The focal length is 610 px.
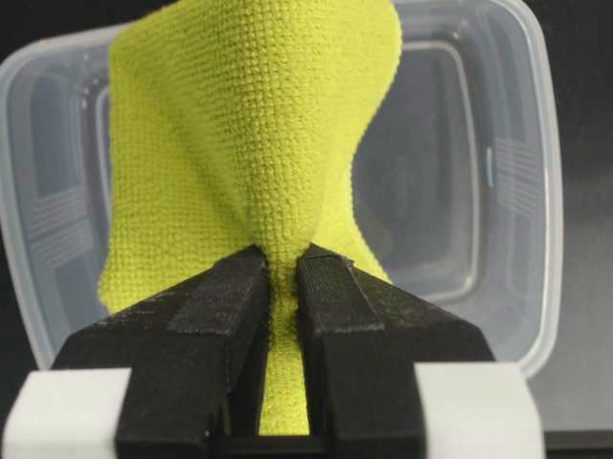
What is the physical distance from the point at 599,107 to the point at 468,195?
73mm

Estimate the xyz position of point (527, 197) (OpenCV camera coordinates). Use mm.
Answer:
(105, -13, 275)

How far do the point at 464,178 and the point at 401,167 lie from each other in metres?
0.030

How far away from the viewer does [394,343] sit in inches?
3.61

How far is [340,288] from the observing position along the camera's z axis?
0.384 feet

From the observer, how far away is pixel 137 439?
3.12 inches

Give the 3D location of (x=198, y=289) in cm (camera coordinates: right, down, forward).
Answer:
(-1.8, 1.2, 11.6)

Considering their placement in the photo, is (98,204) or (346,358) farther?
(98,204)

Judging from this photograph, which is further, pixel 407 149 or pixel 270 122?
pixel 407 149

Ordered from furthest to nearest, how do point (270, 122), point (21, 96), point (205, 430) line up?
point (21, 96) > point (270, 122) > point (205, 430)

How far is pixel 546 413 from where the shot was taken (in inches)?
12.12

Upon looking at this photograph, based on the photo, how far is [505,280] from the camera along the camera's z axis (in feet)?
0.947

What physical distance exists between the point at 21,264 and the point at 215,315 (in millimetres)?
189

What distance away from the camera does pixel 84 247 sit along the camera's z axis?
291 millimetres

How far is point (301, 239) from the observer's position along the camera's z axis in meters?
0.140

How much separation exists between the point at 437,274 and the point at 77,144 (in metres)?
0.183

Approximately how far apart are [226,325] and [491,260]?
21.9 centimetres

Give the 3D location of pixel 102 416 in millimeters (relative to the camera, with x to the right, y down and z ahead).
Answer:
(-25, 25, 80)

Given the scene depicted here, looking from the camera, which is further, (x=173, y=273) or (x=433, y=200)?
(x=433, y=200)

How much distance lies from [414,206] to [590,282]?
9.5 centimetres

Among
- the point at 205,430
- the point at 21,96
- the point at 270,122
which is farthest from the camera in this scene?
the point at 21,96

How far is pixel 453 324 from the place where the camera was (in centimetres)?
9.6

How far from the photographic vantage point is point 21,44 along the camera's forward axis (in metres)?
0.290
